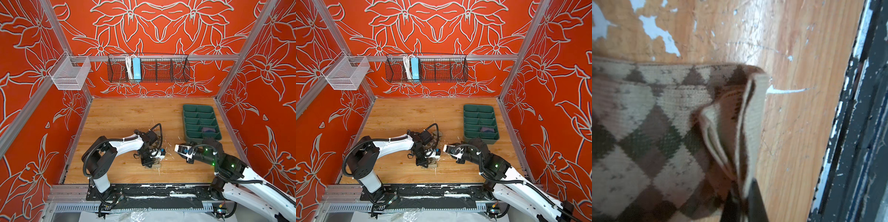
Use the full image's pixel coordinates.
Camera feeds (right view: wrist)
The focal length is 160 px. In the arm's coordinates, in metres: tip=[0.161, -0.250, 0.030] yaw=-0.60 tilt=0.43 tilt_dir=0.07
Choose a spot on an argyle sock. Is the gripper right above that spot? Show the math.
Argyle sock: pixel (637, 132)
Going straight down, the gripper lands at: (731, 169)
Error right in the picture ~ -0.050 m
Error up in the picture ~ 0.035 m
Picture right, in the arm's axes = (cos(yaw), sin(yaw)) = (cos(-0.60), sin(-0.60)) = (0.825, -0.565)
Picture up, in the arm's axes = (-sin(yaw), cos(yaw)) = (0.565, 0.825)
Move = error right * picture right + error up * picture up = -0.050 * (0.825, -0.565) + 0.035 * (0.565, 0.825) = (-0.021, 0.057) m
New position = tip + move = (0.161, -0.250) + (-0.021, 0.057) = (0.140, -0.193) m
Length of the move = sqrt((-0.021)**2 + 0.057**2) = 0.061 m
Lined up (within 0.02 m)? 0.061 >= 0.02, so no
